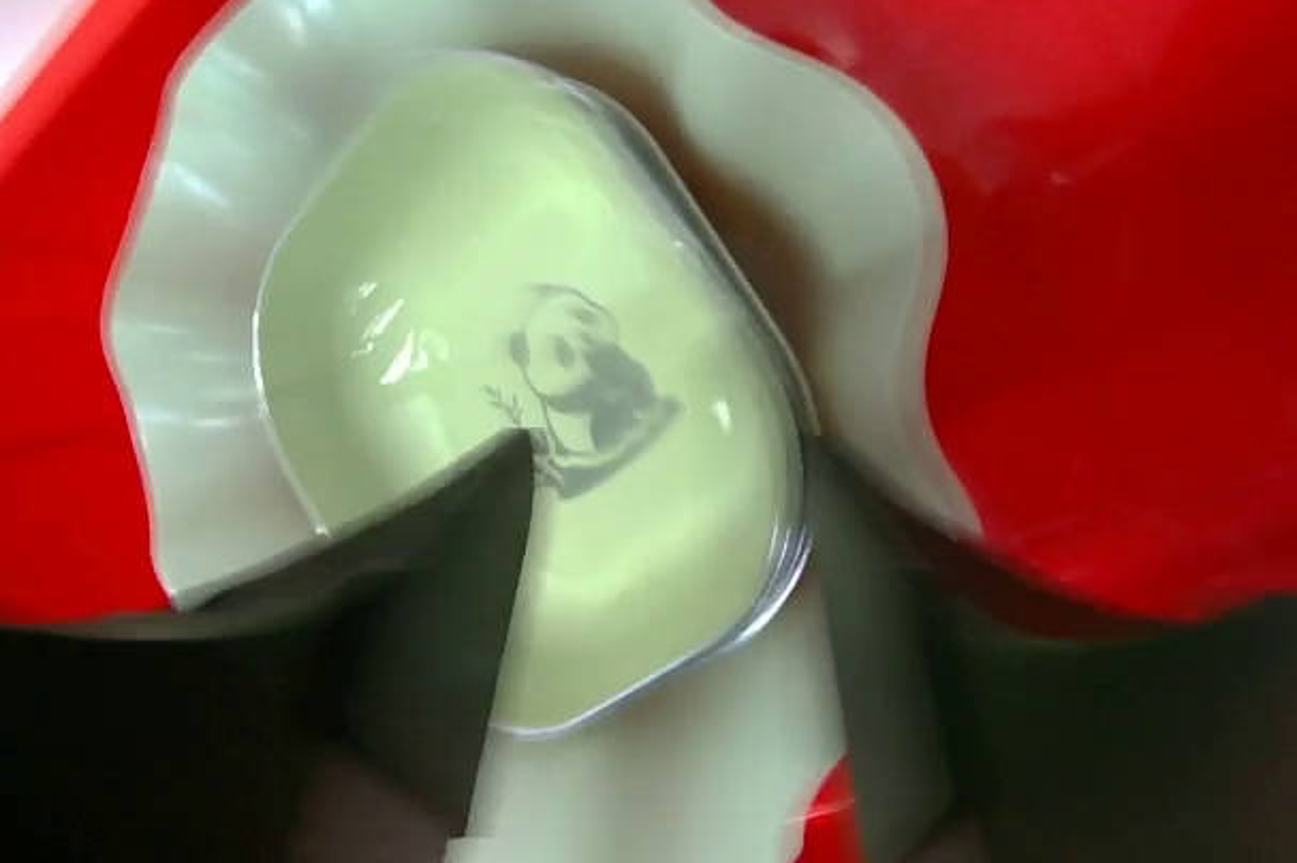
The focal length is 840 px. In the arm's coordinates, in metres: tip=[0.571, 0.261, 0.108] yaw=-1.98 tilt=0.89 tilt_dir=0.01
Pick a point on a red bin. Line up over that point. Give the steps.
Red bin: at (1112, 159)
Going straight down, the gripper lands at: (736, 426)
Gap right in the picture ~ 0.068 m
Gap up in the picture ~ 0.057 m
Picture right, in the arm's axes = (cos(yaw), sin(yaw)) = (cos(-1.98), sin(-1.98)) = (-0.398, -0.917)
Picture up, in the arm's axes = (-sin(yaw), cos(yaw)) = (0.917, -0.398)
Move = gap right * picture right + gap up * picture up = 0.068 * (-0.398, -0.917) + 0.057 * (0.917, -0.398) = (0.025, -0.085) m
New position = tip + move = (0.571, 0.261) + (0.025, -0.085) = (0.596, 0.176) m
Length of the move = sqrt(0.025**2 + (-0.085)**2) = 0.089 m
Already lined up (within 0.02 m)? 0.089 >= 0.02, so no
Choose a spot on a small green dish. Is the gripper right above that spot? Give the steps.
Small green dish: at (642, 532)
Going straight down, the gripper lands at: (736, 426)
Gap right in the picture ~ -0.025 m
Gap up in the picture ~ -0.027 m
Picture right, in the arm's axes = (cos(yaw), sin(yaw)) = (cos(-1.98), sin(-1.98)) = (-0.398, -0.917)
Picture up, in the arm's axes = (-sin(yaw), cos(yaw)) = (0.917, -0.398)
Move = gap right * picture right + gap up * picture up = -0.025 * (-0.398, -0.917) + (-0.027) * (0.917, -0.398) = (-0.015, 0.034) m
New position = tip + move = (0.571, 0.261) + (-0.015, 0.034) = (0.556, 0.295) m
Length of the move = sqrt((-0.015)**2 + 0.034**2) = 0.037 m
Lined up (within 0.02 m)? 0.037 >= 0.02, so no
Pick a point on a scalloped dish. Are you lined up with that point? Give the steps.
Scalloped dish: at (836, 201)
Going straight down, the gripper lands at: (736, 426)
Gap right in the picture ~ 0.025 m
Gap up in the picture ~ 0.045 m
Picture right, in the arm's axes = (cos(yaw), sin(yaw)) = (cos(-1.98), sin(-1.98)) = (-0.398, -0.917)
Picture up, in the arm's axes = (-sin(yaw), cos(yaw)) = (0.917, -0.398)
Move = gap right * picture right + gap up * picture up = 0.025 * (-0.398, -0.917) + 0.045 * (0.917, -0.398) = (0.031, -0.041) m
New position = tip + move = (0.571, 0.261) + (0.031, -0.041) = (0.602, 0.220) m
Length of the move = sqrt(0.031**2 + (-0.041)**2) = 0.051 m
Lined up (within 0.02 m)? 0.051 >= 0.02, so no
